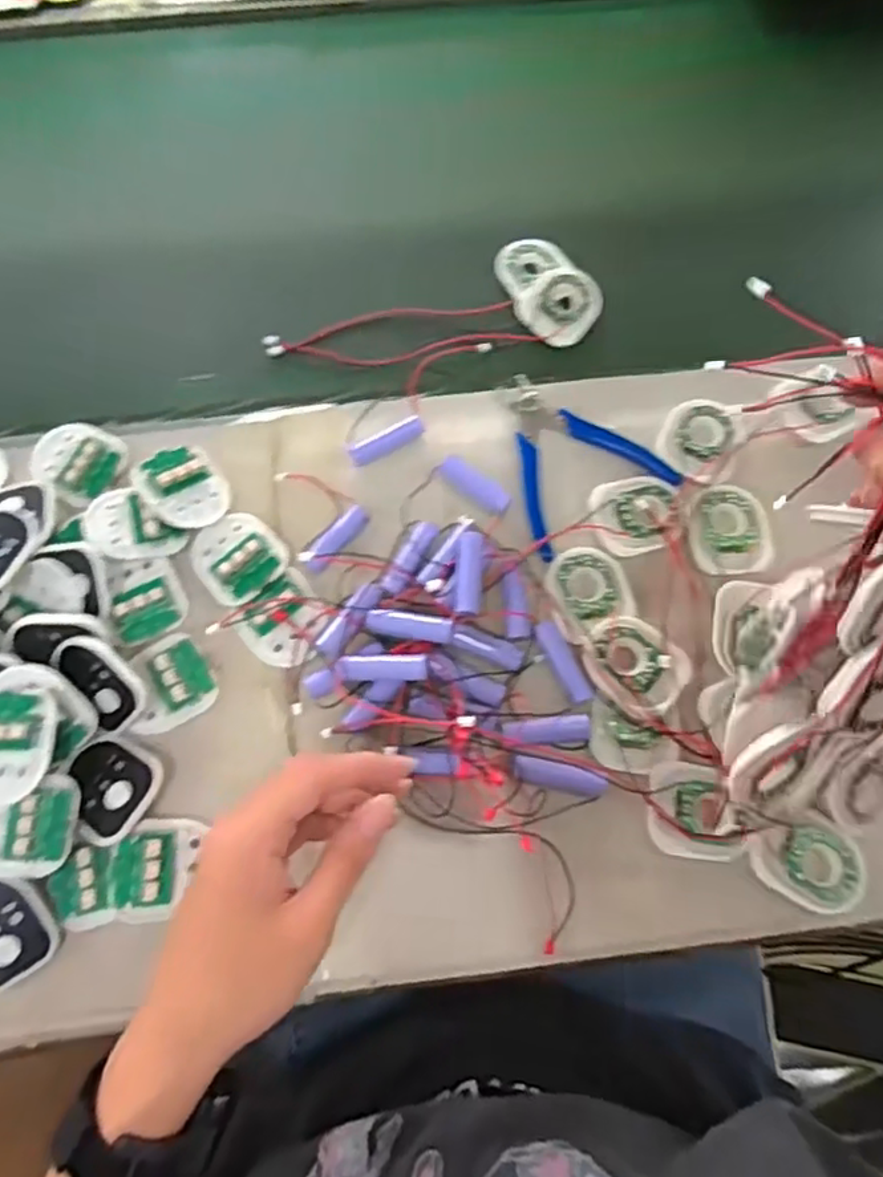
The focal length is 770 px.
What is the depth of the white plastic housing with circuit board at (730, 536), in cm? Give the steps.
Edges: (728, 484), (728, 577)
Actual size ≈ 5.8 cm
Size in the image = 577 - 484 = 93 px
Distance from the camera = focal length · actual size / size in the image = 770 · 5.8 / 93 = 48.0 cm
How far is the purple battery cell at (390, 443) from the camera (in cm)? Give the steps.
Edges: (350, 459), (423, 424)
Actual size ≈ 5.3 cm
Size in the image = √((423 - 350)² + (459 - 424)²) = 81 px
Distance from the camera = focal length · actual size / size in the image = 770 · 5.3 / 81 = 50.4 cm
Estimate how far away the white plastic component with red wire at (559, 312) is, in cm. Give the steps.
Edges: (533, 335), (591, 277)
Actual size ≈ 5.9 cm
Size in the image = √((591 - 533)² + (335 - 277)²) = 82 px
Distance from the camera = focal length · actual size / size in the image = 770 · 5.9 / 82 = 55.4 cm
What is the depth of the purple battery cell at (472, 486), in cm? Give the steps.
Edges: (440, 463), (508, 509)
Actual size ≈ 5.2 cm
Size in the image = √((508 - 440)² + (509 - 463)²) = 82 px
Distance from the camera = focal length · actual size / size in the image = 770 · 5.2 / 82 = 48.8 cm
